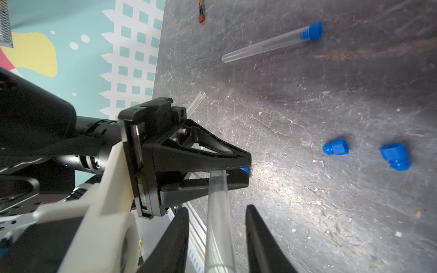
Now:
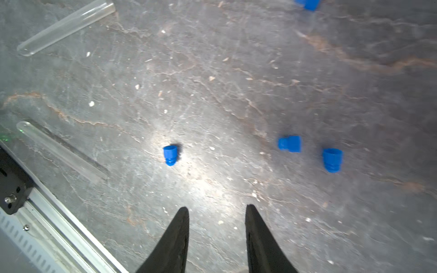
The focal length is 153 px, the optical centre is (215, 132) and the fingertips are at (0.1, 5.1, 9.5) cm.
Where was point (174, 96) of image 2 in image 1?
[240, 132]
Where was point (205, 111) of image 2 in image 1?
[260, 136]
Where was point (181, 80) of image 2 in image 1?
[242, 120]
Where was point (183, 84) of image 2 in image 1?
[243, 122]
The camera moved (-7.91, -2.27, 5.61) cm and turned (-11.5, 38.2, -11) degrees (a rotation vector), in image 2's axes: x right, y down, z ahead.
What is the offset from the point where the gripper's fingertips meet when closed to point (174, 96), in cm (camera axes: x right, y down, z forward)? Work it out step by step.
In image 1: (240, 132)
Lens distortion: small
Without the rotation = (240, 132) rotated by (11.5, -38.2, 11) degrees = (133, 92)
Parallax in x = 133 - 174 = -41 px
Pixels from centre = 133 - 215 = -82 px
Depth = (focal length · move right - pixels from centre · move ahead) / parallax = (153 · (-7.91) - (-82) · 5.61) / (-41) = (-1210.23 - (-460.02)) / (-41) = -750.21 / (-41) = 18.3 cm
Right of the camera ≈ -4.9 cm
Down from the camera ≈ -4.0 cm
From the fingertips = (right, down, depth) - fingertips = (-4.9, -4.0, 18.3) - (0.1, 5.1, 9.5) = (-5.0, -9.1, 8.8) cm
Is that point where the fingertips would close? no
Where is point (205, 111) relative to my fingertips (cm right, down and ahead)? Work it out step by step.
In image 1: (260, 136)
Lens distortion: small
Without the rotation = (260, 136) rotated by (11.5, -38.2, 11) degrees = (156, 102)
Parallax in x = 156 - 205 = -49 px
Pixels from centre = 156 - 215 = -59 px
Depth = (focal length · move right - pixels from centre · move ahead) / parallax = (153 · (-7.91) - (-59) · 5.61) / (-49) = (-1210.23 - (-330.99)) / (-49) = -879.24 / (-49) = 17.9 cm
Right of the camera ≈ -1.2 cm
Down from the camera ≈ -2.3 cm
From the fingertips = (right, down, depth) - fingertips = (-1.2, -2.3, 17.9) - (0.1, 5.1, 9.5) = (-1.3, -7.4, 8.4) cm
Is that point where the fingertips would close? no
